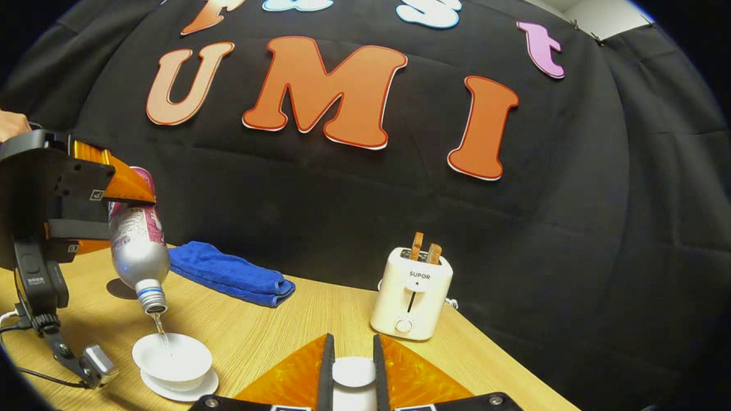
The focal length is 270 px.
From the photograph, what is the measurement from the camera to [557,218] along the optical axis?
571 mm

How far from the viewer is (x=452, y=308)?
60.5 centimetres

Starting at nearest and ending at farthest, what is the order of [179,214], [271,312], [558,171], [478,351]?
[478,351]
[271,312]
[558,171]
[179,214]

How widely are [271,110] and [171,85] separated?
0.371 m

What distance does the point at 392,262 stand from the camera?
1.461ft

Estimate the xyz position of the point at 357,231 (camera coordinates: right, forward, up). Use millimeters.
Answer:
(-20, 633, -72)

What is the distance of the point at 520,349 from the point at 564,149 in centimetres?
67.8

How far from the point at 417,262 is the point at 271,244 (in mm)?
392

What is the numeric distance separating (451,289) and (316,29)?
0.880 m

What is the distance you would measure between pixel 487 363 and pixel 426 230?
1.240 ft

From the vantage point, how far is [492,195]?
23.39 inches

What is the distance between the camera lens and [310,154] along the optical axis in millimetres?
607

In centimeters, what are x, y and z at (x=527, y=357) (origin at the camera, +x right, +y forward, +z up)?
(53.5, 58.9, -53.5)

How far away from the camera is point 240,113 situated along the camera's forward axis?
1.930ft

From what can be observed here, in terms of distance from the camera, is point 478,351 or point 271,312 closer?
point 478,351

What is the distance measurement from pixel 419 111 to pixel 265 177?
41.5 cm

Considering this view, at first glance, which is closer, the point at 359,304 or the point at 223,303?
the point at 223,303

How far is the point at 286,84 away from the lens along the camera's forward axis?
0.580 meters

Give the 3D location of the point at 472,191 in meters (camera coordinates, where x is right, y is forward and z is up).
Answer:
(0.260, 0.598, 0.041)

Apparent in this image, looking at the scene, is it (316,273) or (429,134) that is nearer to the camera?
(429,134)

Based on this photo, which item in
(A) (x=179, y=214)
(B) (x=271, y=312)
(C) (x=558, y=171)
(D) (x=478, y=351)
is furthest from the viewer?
(A) (x=179, y=214)

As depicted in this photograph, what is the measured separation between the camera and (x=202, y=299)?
404 mm

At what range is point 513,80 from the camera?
0.549 meters
